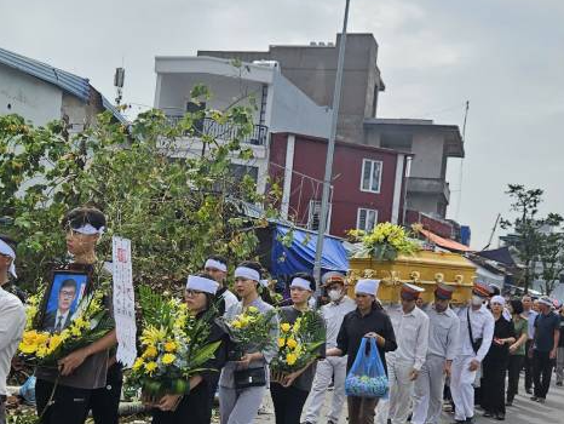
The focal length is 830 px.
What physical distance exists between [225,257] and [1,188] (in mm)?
3572

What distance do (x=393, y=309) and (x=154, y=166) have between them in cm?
404

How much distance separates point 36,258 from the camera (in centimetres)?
1210

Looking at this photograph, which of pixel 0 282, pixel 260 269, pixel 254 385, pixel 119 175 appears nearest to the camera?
pixel 0 282

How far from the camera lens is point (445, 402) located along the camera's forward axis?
44.9 ft

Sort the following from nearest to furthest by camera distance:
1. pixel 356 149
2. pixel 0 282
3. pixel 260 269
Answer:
1. pixel 0 282
2. pixel 260 269
3. pixel 356 149

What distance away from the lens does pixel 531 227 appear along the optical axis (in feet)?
158

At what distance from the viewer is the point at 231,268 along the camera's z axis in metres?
13.1

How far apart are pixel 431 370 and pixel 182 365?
6003mm

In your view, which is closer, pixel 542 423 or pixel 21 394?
pixel 21 394

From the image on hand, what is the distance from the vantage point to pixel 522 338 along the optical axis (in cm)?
1314

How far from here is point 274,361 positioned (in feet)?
22.5

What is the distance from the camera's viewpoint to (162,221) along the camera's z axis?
1155cm

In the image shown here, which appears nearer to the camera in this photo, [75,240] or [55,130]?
[75,240]

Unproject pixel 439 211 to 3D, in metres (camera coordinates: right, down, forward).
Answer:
(9.64, 0.00, 51.49)

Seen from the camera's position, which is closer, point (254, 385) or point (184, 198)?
point (254, 385)

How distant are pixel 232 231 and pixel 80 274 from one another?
7.73m

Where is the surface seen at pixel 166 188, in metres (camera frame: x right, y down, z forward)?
(-1.65, -0.33, 11.92)

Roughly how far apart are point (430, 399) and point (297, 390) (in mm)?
4063

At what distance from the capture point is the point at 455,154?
53.3 metres

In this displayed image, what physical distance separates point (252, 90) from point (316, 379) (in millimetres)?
25874

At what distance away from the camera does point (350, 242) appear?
14.0 metres

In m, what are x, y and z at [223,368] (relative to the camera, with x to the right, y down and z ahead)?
(-0.43, 1.16, 6.09)
